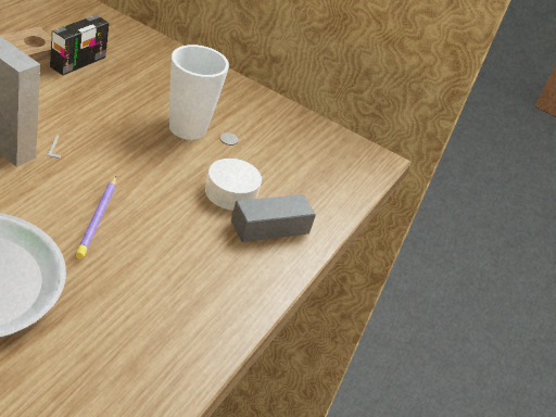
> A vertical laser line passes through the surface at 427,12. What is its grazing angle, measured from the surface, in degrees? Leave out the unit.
0
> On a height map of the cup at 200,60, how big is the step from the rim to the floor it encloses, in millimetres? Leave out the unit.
93
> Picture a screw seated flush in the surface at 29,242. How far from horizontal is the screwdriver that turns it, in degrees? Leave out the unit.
63
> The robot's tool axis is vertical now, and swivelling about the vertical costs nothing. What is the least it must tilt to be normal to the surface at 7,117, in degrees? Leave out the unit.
90
